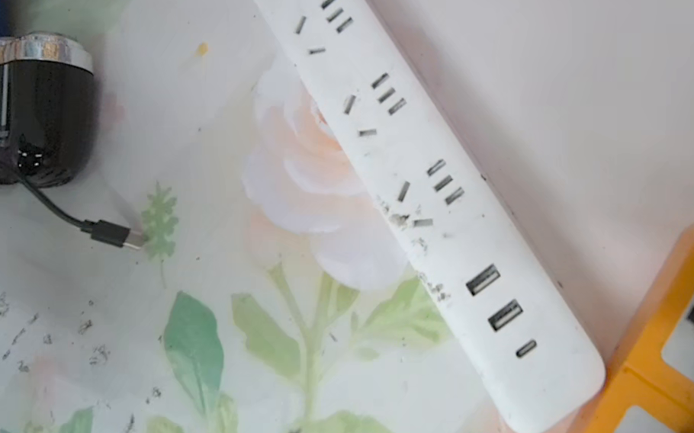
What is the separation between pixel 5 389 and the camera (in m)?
0.32

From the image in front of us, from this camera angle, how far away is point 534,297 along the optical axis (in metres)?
0.17

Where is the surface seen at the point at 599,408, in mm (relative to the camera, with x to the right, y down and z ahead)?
(83, 59, 160)

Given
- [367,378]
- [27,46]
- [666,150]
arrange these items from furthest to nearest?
[27,46]
[367,378]
[666,150]

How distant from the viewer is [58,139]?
0.941 feet

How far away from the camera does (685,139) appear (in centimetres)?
17.5

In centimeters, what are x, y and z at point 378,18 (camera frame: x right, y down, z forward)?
(1.4, -7.7, 21.1)

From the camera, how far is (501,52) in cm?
20.9

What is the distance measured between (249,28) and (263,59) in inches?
0.73

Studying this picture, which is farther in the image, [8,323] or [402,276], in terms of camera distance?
[8,323]

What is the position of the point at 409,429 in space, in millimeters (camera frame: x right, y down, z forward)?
(29, 82, 221)

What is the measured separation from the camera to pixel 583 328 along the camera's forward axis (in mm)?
181

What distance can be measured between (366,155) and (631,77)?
0.11 metres

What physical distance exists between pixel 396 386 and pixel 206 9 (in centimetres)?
19.9

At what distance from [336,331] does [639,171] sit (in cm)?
14.4

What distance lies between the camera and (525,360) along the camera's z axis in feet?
0.58

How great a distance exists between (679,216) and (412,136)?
10.7 centimetres

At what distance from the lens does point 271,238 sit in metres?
0.26

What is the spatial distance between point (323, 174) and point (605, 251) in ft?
0.42

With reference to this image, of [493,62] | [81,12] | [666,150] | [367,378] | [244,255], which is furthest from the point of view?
[81,12]

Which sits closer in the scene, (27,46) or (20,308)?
(27,46)

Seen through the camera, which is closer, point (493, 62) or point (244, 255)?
point (493, 62)

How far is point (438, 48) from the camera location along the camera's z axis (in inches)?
8.74
